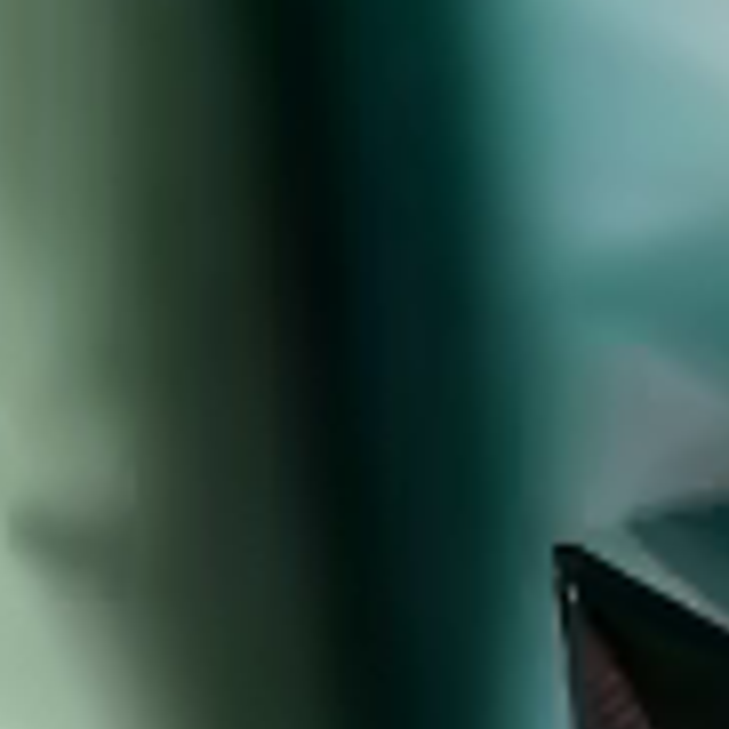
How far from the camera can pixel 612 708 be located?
0.150 meters

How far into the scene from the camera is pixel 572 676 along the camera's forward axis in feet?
0.537

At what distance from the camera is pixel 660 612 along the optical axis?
150 millimetres

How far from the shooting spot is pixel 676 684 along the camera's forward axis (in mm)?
138

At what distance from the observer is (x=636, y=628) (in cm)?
14.8
